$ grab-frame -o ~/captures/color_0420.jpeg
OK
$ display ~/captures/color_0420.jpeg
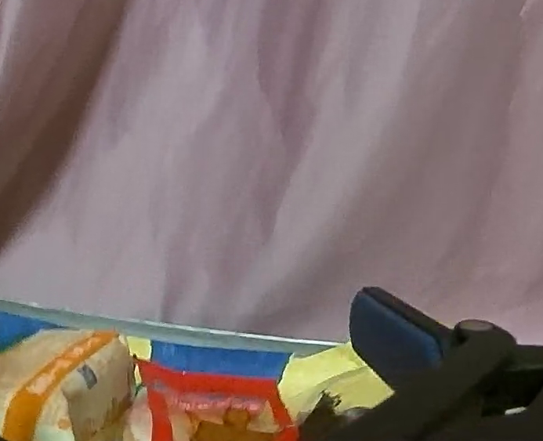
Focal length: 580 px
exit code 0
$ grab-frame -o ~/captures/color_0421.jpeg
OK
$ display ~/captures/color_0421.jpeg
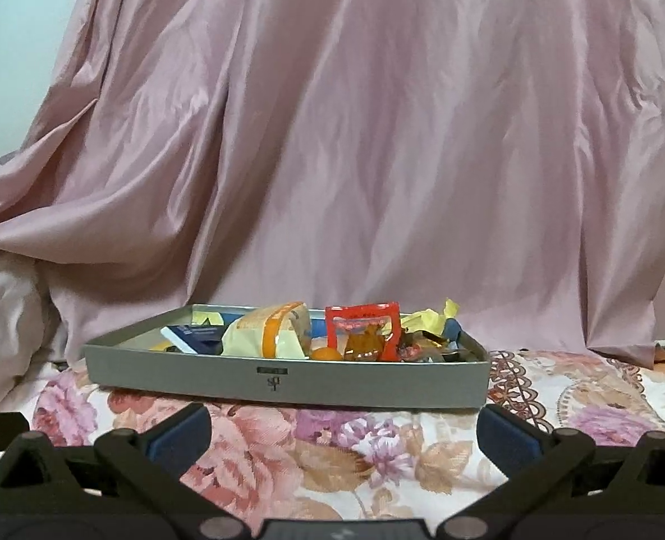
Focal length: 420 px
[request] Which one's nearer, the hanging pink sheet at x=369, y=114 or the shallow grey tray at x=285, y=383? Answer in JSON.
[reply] {"answer": "shallow grey tray"}
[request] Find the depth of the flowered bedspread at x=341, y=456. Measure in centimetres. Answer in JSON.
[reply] {"answer_cm": 28.2}
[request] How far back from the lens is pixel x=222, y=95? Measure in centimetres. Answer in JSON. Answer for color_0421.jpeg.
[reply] {"answer_cm": 50.6}
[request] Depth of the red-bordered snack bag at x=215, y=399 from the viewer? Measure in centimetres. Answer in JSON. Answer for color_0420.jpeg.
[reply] {"answer_cm": 27.9}
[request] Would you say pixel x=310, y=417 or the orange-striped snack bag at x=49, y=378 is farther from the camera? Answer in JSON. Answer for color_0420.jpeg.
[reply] {"answer": "pixel x=310, y=417"}
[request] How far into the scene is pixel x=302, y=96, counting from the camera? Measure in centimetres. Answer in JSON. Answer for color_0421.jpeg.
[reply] {"answer_cm": 61.0}
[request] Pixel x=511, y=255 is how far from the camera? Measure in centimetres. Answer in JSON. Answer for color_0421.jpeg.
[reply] {"answer_cm": 59.2}
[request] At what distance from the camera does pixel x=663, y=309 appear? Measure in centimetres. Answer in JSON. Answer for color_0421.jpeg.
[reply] {"answer_cm": 60.6}
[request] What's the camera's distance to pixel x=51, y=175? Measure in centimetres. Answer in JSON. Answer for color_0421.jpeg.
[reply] {"answer_cm": 51.4}
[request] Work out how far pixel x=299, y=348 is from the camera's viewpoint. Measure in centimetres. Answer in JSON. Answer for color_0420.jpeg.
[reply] {"answer_cm": 40.6}
